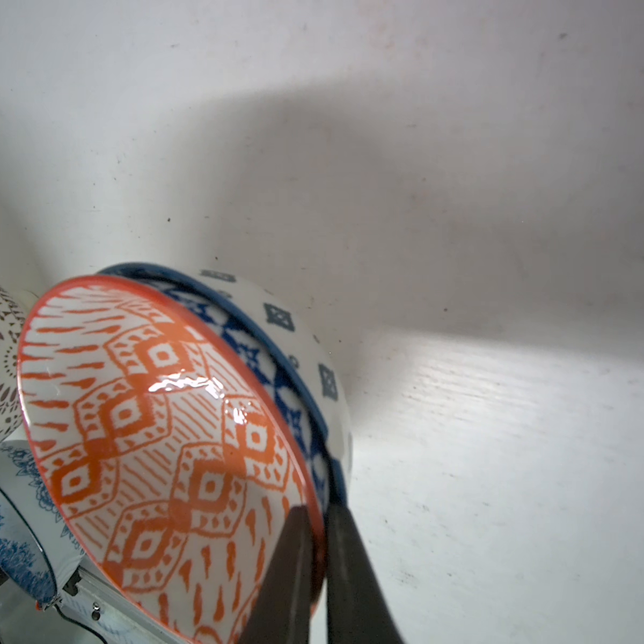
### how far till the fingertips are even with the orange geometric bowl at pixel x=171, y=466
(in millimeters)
About 47 mm.

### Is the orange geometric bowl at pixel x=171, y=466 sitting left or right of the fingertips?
Left, that's it.

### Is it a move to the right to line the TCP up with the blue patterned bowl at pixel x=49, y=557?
no

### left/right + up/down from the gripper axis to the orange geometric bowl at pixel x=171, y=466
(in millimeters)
You'd move 60 mm to the left and 31 mm down.

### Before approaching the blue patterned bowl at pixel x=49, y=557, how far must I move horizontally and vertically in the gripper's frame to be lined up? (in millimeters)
To line the gripper up with the blue patterned bowl at pixel x=49, y=557 in its own frame, it should move 168 mm to the left and 141 mm down.

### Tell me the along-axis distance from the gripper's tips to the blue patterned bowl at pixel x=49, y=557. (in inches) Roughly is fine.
About 3 in along the axis.

